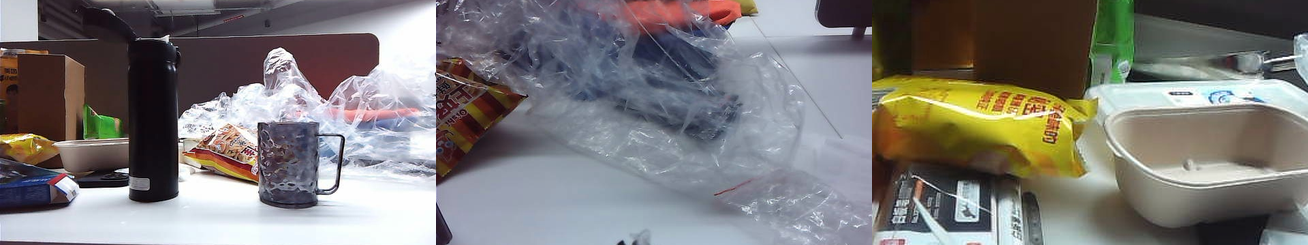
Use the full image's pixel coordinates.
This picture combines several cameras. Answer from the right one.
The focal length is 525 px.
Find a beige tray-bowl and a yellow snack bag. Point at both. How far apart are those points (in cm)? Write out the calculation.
Beige tray-bowl: pixel (1224, 158), depth ~ 46.4 cm
Yellow snack bag: pixel (975, 128), depth ~ 33.3 cm
Difference across the image ~ 18.7 cm
Depth difference = 46.4 - 33.3 = 13.1 cm
Straight-line distance = sqrt(difference across the image**2 + depth difference**2) = sqrt(18.7**2 + 13.1**2) = 22.8 cm
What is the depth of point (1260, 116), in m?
0.456
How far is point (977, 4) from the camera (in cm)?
39.3
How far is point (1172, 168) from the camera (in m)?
0.444
